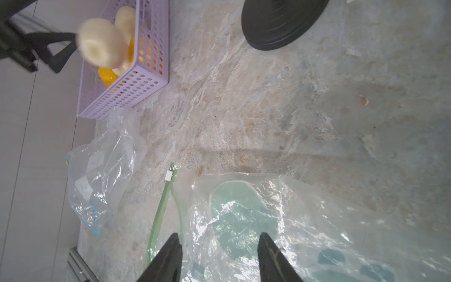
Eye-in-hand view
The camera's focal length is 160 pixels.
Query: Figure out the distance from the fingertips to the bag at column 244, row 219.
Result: About 0.131 m
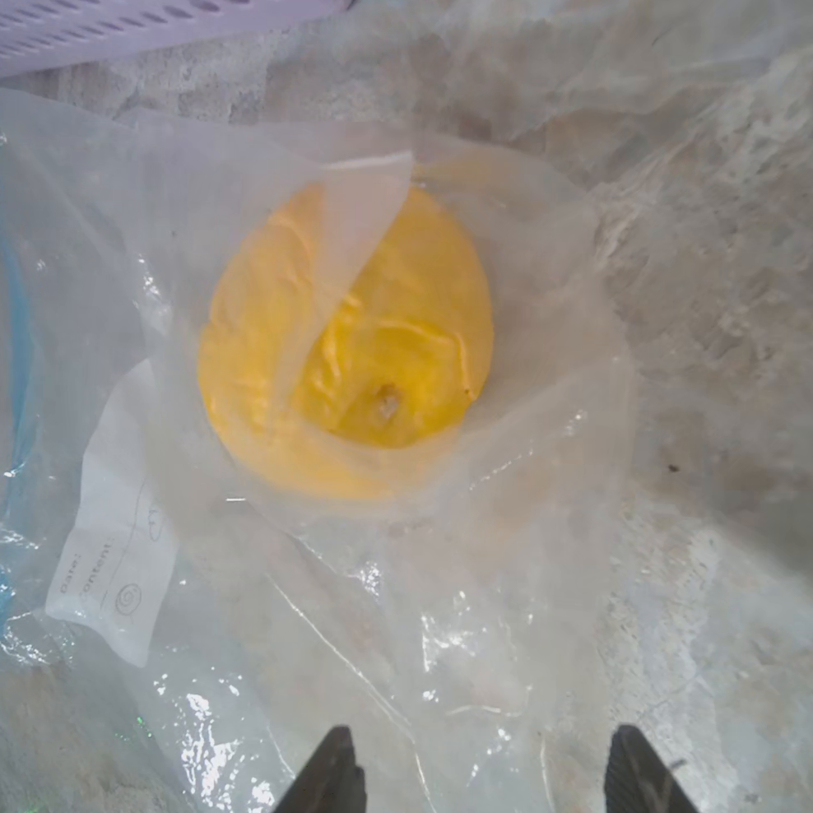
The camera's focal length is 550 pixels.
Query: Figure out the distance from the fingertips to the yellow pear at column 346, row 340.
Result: About 0.090 m
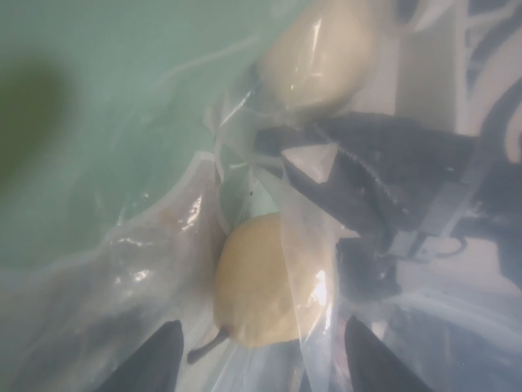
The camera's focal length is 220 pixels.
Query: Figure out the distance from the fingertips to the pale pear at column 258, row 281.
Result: About 0.020 m
